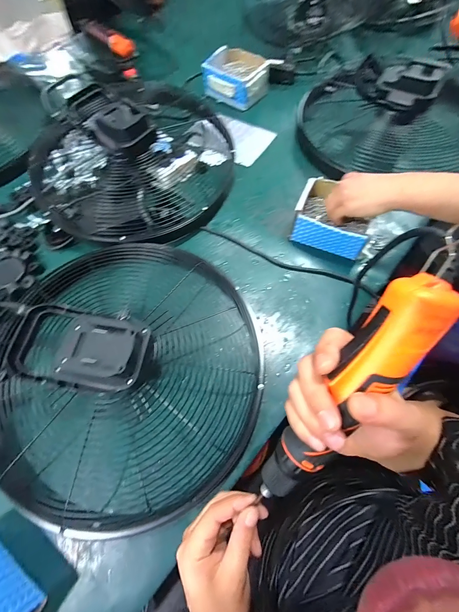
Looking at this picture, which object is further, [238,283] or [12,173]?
[12,173]

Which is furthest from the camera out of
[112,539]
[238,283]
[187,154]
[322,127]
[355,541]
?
[322,127]

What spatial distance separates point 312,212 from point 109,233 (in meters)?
0.40

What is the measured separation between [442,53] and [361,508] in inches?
39.95

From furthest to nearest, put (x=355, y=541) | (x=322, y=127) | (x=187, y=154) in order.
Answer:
(x=322, y=127) → (x=187, y=154) → (x=355, y=541)

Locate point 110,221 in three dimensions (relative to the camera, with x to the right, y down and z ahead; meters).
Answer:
(-0.224, -0.160, 0.502)

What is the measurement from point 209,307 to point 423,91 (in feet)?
2.11

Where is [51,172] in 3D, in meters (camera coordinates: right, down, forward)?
(-0.415, -0.312, 0.622)

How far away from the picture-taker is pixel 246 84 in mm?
666

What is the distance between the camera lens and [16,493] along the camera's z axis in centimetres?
36.4

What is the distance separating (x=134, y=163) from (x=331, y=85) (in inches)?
19.20

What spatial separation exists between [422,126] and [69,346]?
31.54 inches

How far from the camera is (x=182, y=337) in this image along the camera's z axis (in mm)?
461

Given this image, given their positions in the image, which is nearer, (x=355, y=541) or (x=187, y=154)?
(x=355, y=541)

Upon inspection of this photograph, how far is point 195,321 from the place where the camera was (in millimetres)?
475

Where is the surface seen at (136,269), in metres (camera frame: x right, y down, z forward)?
(-0.172, -0.067, 0.493)

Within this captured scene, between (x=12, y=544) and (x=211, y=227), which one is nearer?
(x=12, y=544)

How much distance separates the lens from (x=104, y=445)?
41.5cm

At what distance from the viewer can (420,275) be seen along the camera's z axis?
0.18 m

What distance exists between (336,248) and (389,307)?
1.135 feet

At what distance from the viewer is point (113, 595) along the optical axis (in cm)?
33.5

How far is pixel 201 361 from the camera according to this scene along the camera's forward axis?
17.65 inches

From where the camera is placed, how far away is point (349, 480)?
40.9 cm
